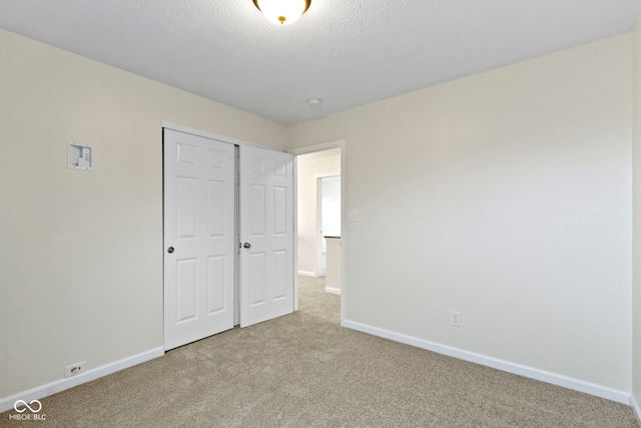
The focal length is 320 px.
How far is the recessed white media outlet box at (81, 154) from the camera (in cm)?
236.1
